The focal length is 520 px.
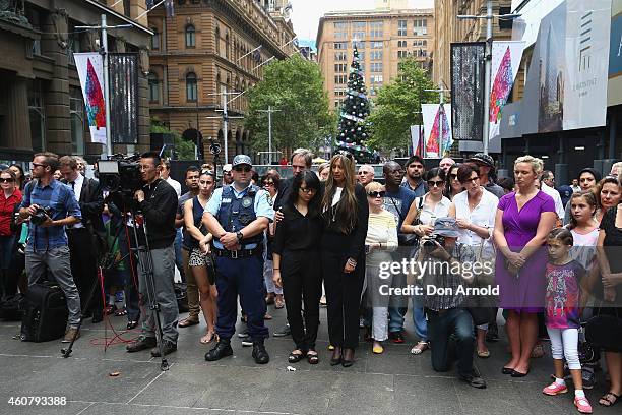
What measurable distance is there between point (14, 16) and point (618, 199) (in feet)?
73.9

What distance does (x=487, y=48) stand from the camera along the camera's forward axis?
660 inches

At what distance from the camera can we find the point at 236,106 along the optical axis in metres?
62.4

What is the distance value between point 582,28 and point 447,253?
17207 mm

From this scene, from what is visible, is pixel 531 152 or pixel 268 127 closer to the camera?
pixel 531 152

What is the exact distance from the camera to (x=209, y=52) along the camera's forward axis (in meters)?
52.9

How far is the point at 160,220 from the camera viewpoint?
5805 millimetres

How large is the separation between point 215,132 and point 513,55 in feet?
138

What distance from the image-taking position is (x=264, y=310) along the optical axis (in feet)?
19.3

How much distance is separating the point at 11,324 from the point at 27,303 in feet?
3.34

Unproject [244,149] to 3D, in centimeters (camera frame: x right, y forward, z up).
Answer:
(-859, 6756, 754)

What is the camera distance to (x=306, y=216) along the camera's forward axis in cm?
562

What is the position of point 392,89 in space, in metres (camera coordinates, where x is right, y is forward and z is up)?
(7.26, 46.47, 10.51)

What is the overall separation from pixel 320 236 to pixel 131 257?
239 cm

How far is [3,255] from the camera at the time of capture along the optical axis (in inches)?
289

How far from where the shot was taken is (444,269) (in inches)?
212

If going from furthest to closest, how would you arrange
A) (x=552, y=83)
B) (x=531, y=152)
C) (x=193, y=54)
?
(x=193, y=54) > (x=531, y=152) > (x=552, y=83)

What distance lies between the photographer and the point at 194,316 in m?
7.18

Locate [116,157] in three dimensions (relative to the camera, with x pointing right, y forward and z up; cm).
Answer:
(-214, 577, 55)

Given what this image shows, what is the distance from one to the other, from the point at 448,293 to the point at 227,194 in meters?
2.57

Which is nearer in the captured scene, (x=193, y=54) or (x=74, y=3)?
(x=74, y=3)

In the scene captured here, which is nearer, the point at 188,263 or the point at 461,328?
the point at 461,328

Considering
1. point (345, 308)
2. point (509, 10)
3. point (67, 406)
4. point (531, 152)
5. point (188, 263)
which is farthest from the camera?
point (509, 10)
